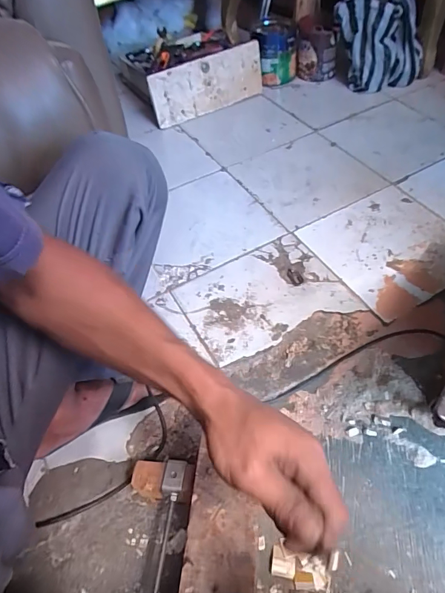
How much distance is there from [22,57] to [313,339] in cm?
58.8

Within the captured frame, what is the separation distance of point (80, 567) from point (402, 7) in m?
1.456

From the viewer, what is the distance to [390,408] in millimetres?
626

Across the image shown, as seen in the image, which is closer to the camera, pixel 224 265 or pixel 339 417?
pixel 339 417

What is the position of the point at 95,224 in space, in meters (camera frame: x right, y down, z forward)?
(-0.129, -0.074, 0.423)

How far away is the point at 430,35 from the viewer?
120.5cm

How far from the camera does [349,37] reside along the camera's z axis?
3.896 ft

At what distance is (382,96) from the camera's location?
1180 millimetres

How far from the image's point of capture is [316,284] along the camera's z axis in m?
0.780

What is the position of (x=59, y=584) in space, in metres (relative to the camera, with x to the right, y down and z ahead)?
(-0.206, 0.364, 0.529)

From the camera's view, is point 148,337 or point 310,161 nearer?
point 148,337

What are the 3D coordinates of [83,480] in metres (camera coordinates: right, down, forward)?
(-0.202, 0.268, 0.608)

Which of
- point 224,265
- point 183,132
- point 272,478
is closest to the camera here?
point 272,478

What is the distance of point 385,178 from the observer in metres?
0.958

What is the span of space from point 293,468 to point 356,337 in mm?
481

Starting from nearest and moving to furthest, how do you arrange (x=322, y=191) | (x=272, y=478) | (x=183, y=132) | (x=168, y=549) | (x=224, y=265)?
(x=272, y=478) → (x=168, y=549) → (x=224, y=265) → (x=322, y=191) → (x=183, y=132)

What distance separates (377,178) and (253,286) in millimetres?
447

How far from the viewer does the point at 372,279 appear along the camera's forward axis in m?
0.776

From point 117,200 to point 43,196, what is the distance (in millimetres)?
74

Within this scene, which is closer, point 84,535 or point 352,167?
point 84,535

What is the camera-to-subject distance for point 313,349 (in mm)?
709

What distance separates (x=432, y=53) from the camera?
1.241 meters

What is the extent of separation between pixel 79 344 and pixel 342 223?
677mm
